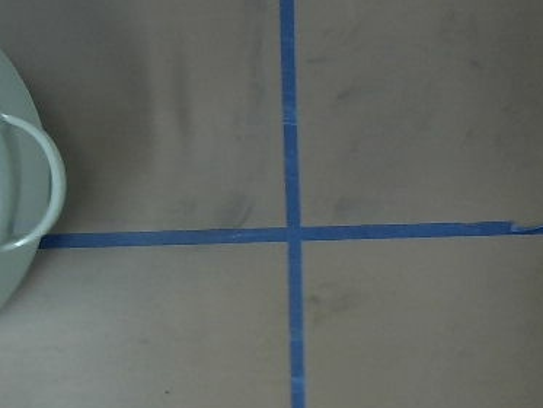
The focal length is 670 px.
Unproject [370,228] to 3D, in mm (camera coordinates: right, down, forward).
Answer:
(69, 17, 475)

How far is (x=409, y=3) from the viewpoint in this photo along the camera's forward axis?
0.462m

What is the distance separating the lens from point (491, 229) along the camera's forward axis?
47.9cm

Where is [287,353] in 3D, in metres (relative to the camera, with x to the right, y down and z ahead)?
(0.011, 0.105, 0.480)

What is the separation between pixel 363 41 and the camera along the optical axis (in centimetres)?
46.3

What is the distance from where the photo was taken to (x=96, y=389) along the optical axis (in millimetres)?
476

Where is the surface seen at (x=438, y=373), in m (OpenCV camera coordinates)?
(0.119, 0.121, 0.487)

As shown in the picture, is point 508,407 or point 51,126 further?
point 508,407

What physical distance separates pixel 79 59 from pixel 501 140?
0.298 meters

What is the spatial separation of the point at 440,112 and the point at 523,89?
6.0 cm

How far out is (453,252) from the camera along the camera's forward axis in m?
0.479

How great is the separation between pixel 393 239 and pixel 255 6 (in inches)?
7.41

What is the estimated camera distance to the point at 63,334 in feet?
1.546

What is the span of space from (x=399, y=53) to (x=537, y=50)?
0.318 ft

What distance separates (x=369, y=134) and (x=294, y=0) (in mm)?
105

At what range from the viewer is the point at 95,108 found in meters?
0.457

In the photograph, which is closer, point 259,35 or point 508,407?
point 259,35

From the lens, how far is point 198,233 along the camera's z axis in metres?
0.469

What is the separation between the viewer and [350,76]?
464mm

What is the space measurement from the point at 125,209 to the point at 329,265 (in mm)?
148
